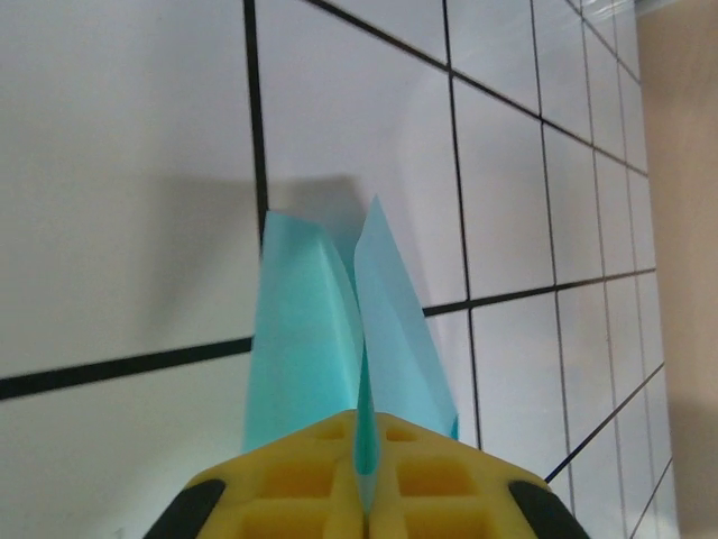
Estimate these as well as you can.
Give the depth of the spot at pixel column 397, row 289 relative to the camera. I'd say 0.154 meters.
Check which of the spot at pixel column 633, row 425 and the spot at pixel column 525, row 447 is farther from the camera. the spot at pixel column 633, row 425
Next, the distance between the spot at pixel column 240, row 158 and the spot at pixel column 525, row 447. Roughly 0.193 meters.
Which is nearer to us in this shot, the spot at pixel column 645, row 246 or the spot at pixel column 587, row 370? Closer: the spot at pixel column 587, row 370
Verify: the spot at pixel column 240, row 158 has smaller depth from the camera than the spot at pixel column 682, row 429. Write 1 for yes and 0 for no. 1
